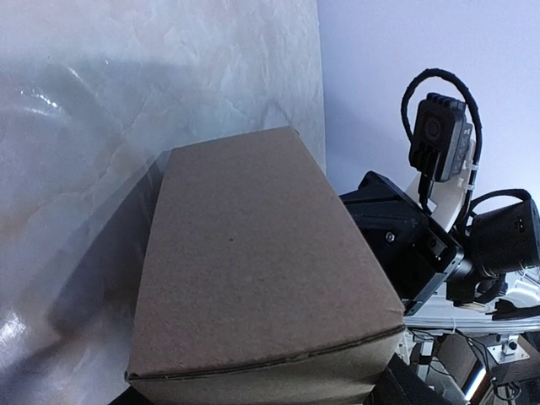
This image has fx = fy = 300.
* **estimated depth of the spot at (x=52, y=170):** 83 millimetres
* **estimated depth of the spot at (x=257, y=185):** 108 millimetres
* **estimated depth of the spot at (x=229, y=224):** 90 millimetres
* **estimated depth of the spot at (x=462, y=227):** 214 millimetres
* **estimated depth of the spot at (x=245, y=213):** 95 millimetres
